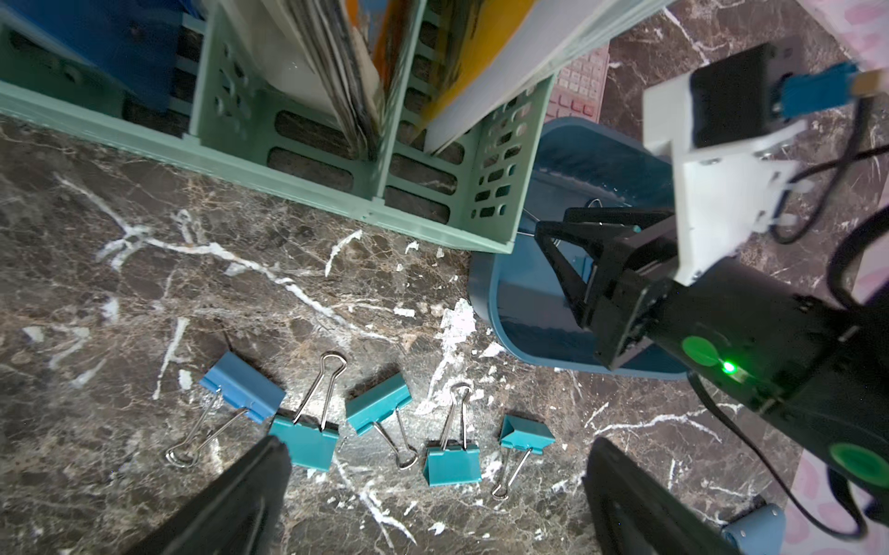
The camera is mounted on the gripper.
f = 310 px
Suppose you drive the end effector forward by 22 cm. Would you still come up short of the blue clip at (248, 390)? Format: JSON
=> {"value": false}
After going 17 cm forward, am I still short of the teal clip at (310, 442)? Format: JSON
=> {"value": false}
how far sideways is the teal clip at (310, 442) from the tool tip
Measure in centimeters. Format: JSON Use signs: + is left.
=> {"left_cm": 9.4}
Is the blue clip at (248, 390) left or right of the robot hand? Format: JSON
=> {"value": "left"}
